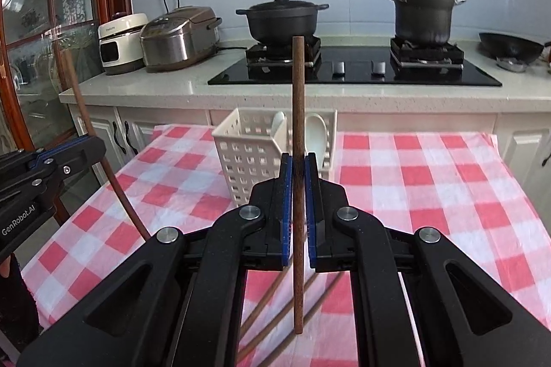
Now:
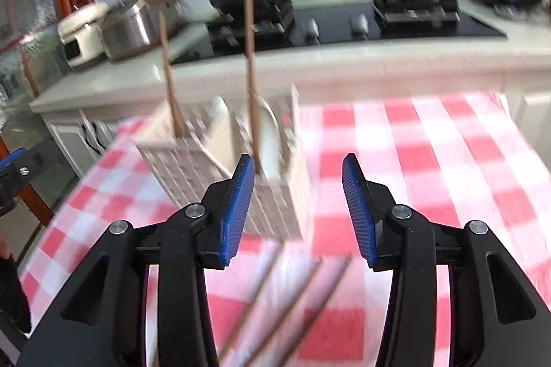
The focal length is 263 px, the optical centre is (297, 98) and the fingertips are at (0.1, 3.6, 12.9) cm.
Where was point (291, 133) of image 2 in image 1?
[330, 145]
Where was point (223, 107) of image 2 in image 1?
[283, 118]
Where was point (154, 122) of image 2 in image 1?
[225, 118]
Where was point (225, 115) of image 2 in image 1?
[284, 125]
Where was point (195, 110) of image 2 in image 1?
[256, 117]
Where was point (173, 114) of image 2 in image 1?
[240, 116]
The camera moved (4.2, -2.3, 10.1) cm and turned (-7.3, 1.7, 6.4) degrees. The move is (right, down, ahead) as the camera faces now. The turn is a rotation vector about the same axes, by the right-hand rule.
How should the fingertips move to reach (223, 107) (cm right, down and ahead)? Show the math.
In image 1: (283, 118)
Lens distortion: small
Without the rotation = (283, 118) rotated by (7.3, -1.7, -6.4) degrees = (276, 86)
Parallax in x = 276 − 223 = 53 px
Pixels from centre = 276 − 297 = -21 px
Depth = (focal length × move right − pixels from centre × move ahead) / parallax = (263 × 4.2 − (-21) × 10.1) / 53 = (1104.6 − (-212.1)) / 53 = 1316.7 / 53 = 24.8 cm
Right of the camera ≈ -7.2 cm
Down from the camera ≈ 0.9 cm
Offset = (right, down, depth) − fingertips = (-7.2, 0.9, 24.8) − (0.1, 3.6, 12.9) = (-7.3, -2.7, 11.9) cm
If I closed now, would that point be between the fingertips? no
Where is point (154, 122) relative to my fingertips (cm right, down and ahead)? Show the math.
In image 1: (225, 118)
Lens distortion: too large to triangulate
Depth ≈ 24.1 cm
Right of the camera ≈ -14.8 cm
Down from the camera ≈ 2.5 cm
Offset = (right, down, depth) − fingertips = (-14.8, 2.5, 24.1) − (0.1, 3.6, 12.9) = (-14.9, -1.1, 11.2) cm
If I closed now, would that point be between the fingertips? no
